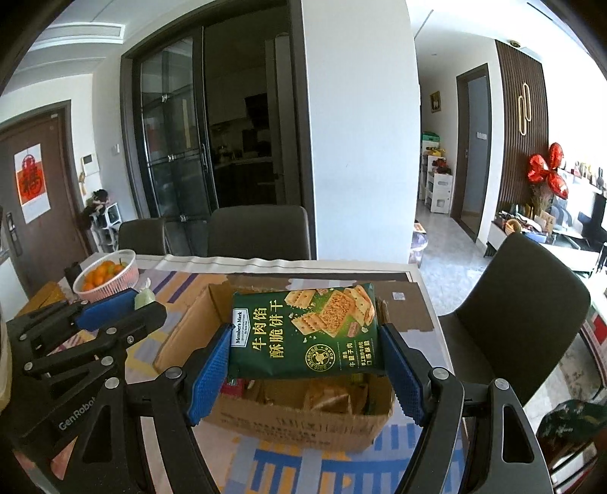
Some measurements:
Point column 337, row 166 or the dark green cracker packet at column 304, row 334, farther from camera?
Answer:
Point column 337, row 166 is the farther one.
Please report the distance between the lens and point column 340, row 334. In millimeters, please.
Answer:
It's 108 mm away.
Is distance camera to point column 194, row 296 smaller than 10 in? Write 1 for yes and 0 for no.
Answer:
0
